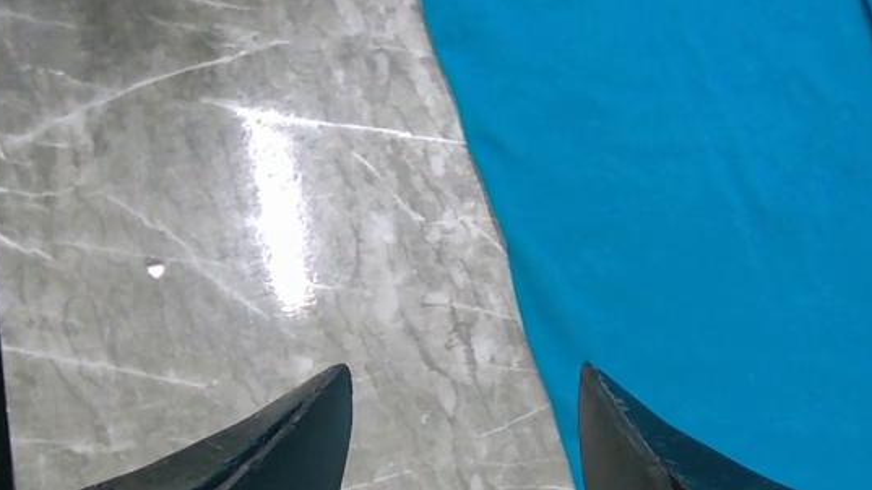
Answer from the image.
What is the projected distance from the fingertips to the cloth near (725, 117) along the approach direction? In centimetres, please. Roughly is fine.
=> 17 cm
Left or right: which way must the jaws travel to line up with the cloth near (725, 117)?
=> right
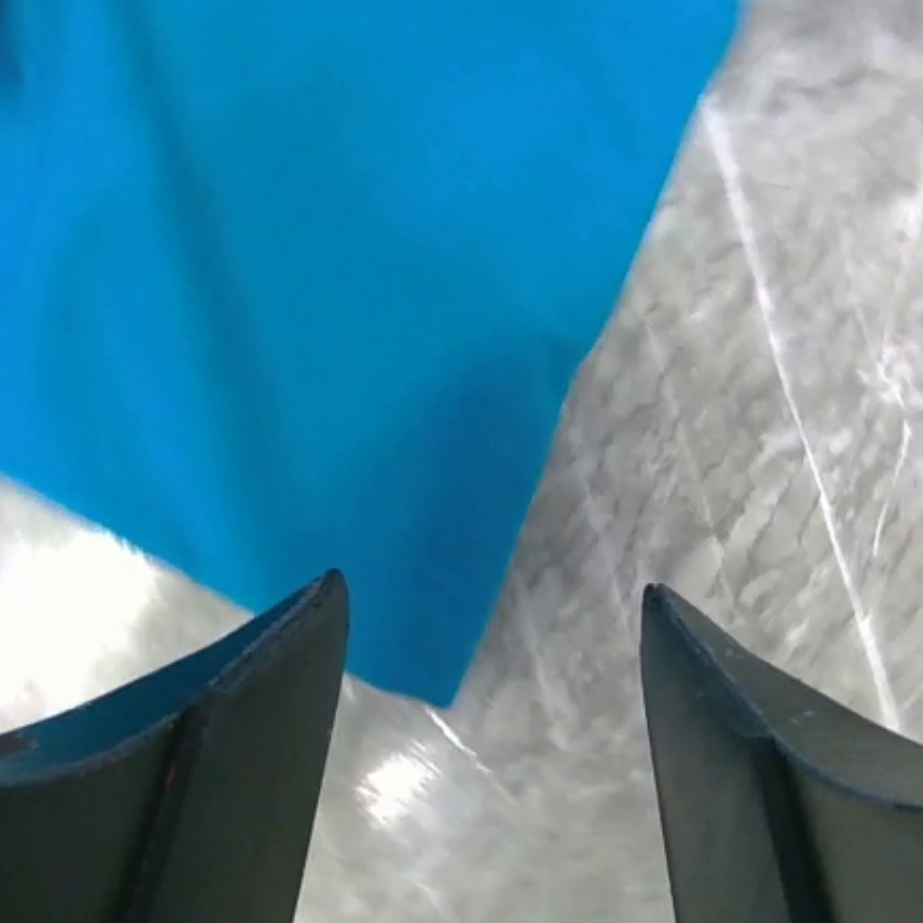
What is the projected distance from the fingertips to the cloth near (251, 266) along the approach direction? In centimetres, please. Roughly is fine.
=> 10 cm
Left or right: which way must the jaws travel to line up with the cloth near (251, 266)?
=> left
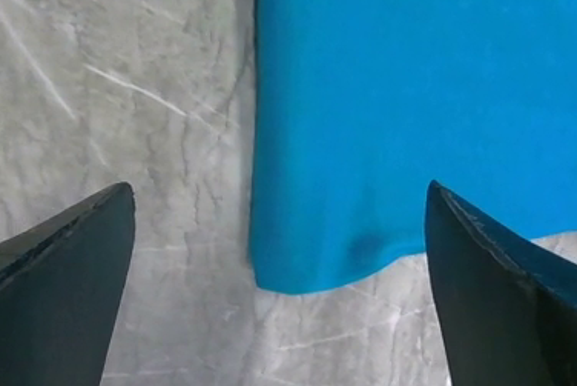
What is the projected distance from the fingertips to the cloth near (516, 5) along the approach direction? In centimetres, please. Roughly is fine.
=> 8 cm
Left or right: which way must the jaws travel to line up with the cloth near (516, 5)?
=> right
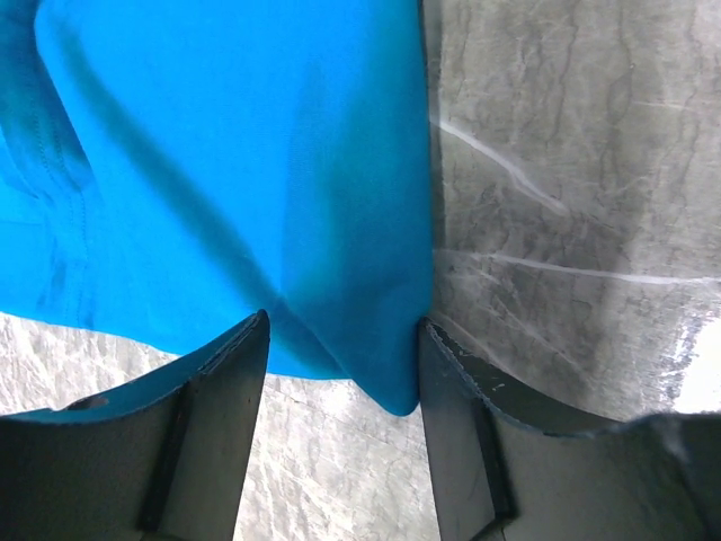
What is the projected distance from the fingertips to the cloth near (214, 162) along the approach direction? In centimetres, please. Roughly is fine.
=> 6 cm
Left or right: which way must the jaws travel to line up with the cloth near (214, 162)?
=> left
